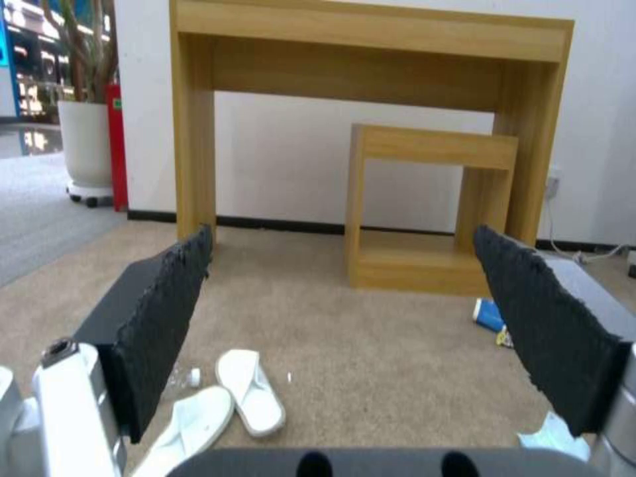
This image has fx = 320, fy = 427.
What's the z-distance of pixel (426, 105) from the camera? Roughly 55.7 in.
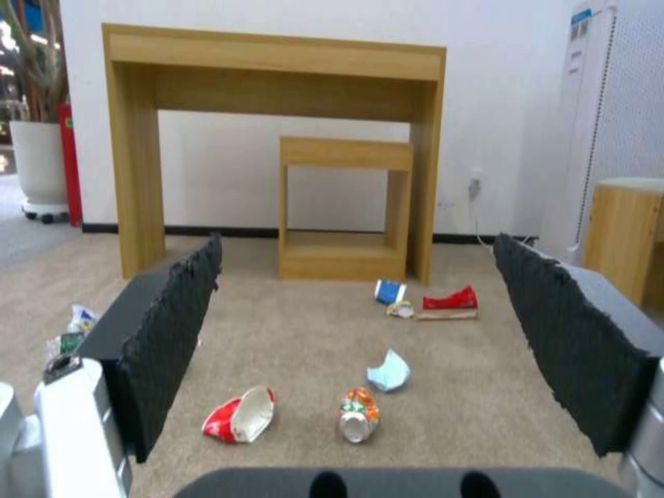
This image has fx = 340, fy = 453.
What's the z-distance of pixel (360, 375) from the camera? Roughly 35.6 in.
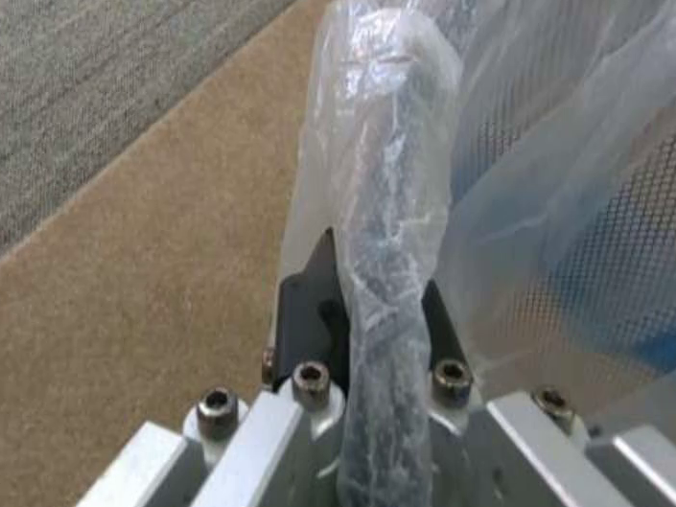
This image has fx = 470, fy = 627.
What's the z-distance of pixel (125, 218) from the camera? Roughly 17.1 in.
